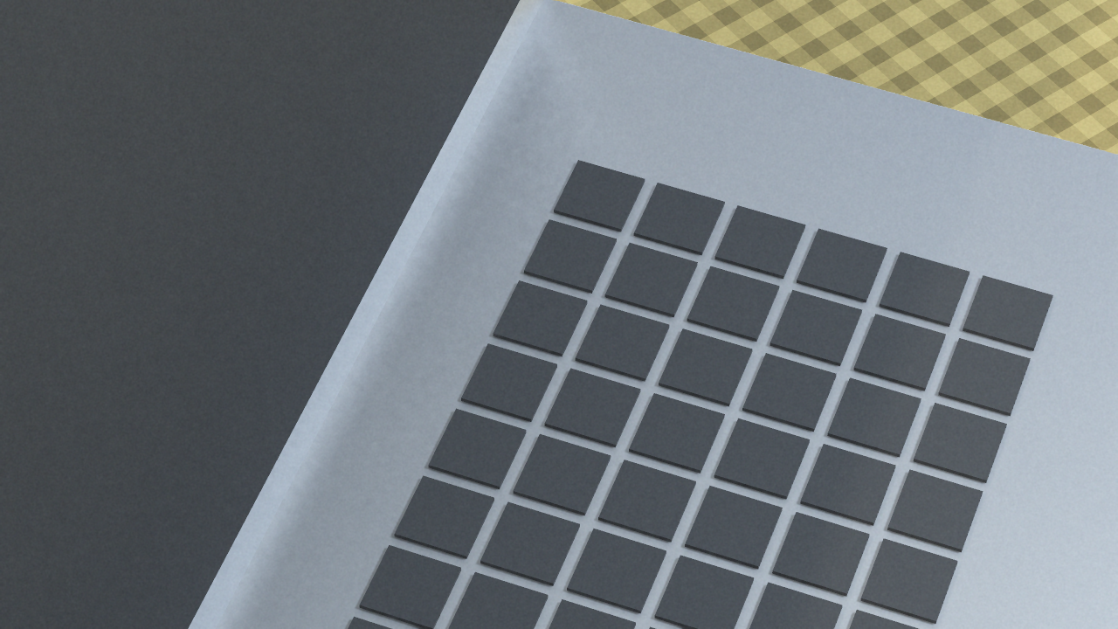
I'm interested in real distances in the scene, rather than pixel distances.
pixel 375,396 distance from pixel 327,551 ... 42 millimeters
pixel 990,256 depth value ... 750 millimeters
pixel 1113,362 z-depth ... 731 millimeters
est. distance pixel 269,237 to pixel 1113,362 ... 186 millimeters
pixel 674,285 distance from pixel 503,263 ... 38 millimeters
